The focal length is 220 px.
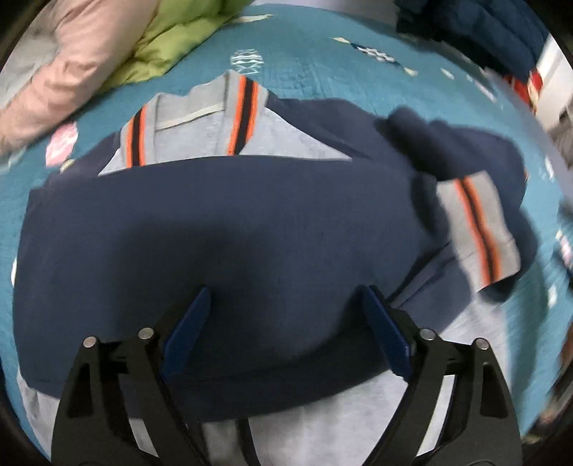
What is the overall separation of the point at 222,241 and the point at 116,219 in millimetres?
74

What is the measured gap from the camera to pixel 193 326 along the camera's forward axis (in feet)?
0.263

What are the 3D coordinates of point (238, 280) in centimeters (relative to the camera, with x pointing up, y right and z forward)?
(-2.4, -2.4, 10.5)

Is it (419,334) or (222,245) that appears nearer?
(419,334)

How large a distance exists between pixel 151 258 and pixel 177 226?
23mm

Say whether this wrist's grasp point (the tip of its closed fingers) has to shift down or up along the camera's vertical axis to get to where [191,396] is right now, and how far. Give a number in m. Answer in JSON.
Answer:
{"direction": "down", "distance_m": 0.048}

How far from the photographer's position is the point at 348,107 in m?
0.176

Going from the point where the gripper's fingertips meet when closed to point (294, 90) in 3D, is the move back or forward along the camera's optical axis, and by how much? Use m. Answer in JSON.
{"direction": "forward", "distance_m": 0.052}

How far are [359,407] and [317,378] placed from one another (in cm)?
3.3

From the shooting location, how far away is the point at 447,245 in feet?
0.405

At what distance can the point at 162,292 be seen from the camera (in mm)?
98

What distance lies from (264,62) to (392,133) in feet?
0.572

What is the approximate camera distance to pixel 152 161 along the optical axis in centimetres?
13.5

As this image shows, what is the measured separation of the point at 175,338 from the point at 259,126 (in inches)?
5.80

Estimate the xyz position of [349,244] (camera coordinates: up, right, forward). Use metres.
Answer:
(-0.007, 0.034, 0.117)

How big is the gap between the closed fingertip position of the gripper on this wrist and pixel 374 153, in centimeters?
12.1

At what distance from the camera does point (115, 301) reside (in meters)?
0.091

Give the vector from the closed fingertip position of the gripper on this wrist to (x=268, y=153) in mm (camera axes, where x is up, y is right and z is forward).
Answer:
(87, -12, 13)

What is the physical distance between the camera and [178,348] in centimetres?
6.5

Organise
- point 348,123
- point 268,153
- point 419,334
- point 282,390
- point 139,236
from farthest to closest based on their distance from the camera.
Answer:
1. point 348,123
2. point 268,153
3. point 139,236
4. point 282,390
5. point 419,334

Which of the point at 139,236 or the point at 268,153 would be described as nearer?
the point at 139,236

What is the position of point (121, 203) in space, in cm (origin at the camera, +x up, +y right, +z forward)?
(1.8, -10.5, 11.1)

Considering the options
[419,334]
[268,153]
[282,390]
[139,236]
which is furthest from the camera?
[268,153]

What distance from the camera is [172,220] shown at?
11.1cm

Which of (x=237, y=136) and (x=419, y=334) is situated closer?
(x=419, y=334)

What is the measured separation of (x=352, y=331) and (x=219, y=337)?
67 mm

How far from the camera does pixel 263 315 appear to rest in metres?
0.100
